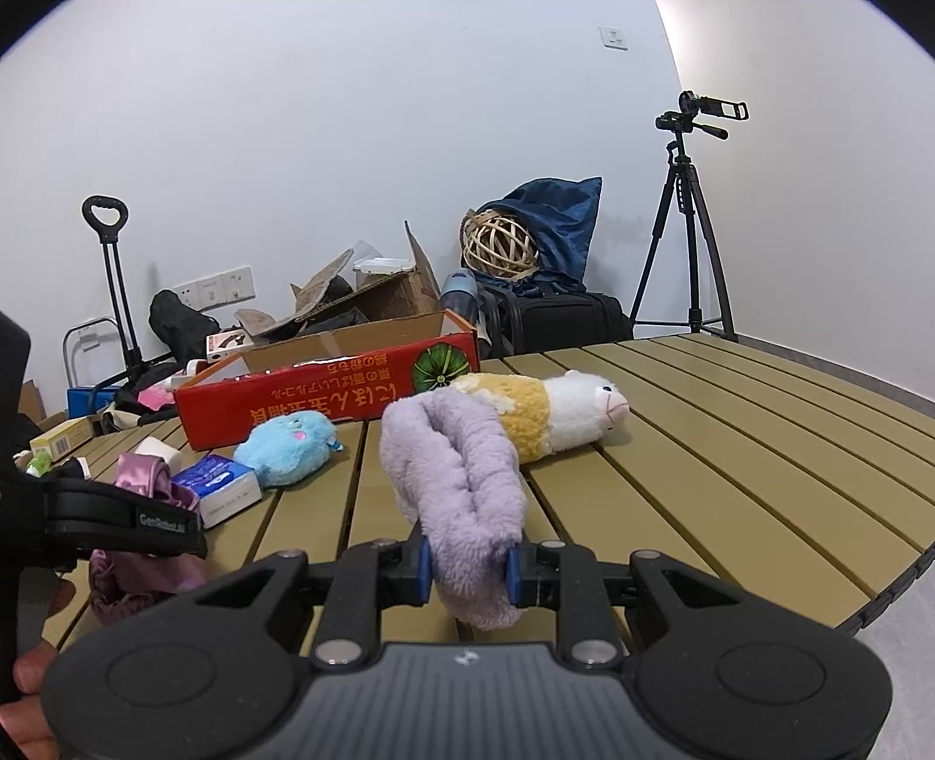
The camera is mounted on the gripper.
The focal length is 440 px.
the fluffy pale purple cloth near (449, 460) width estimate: 0.031 m.
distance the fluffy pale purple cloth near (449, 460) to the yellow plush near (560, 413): 0.161 m.
